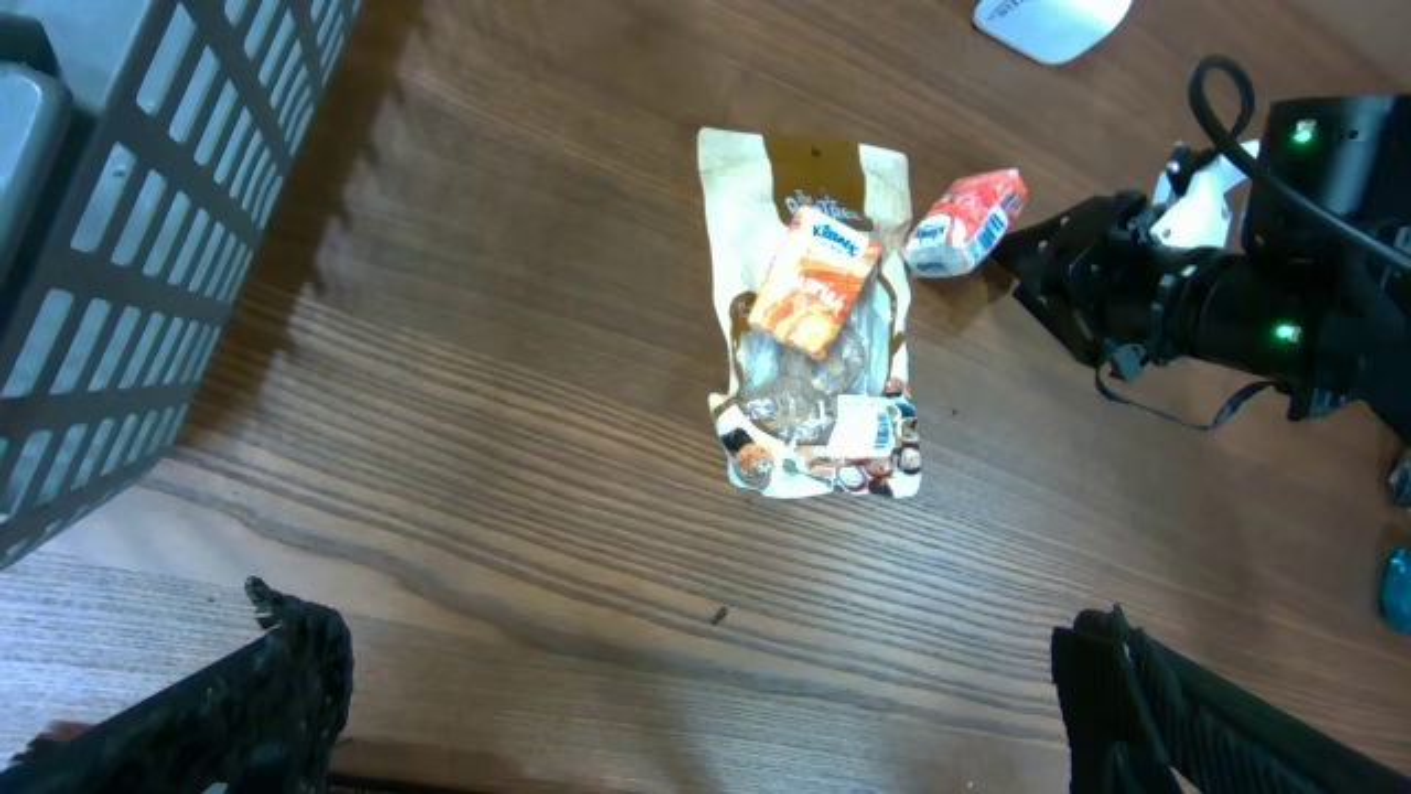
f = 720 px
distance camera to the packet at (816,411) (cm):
43.4
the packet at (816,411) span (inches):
8.8
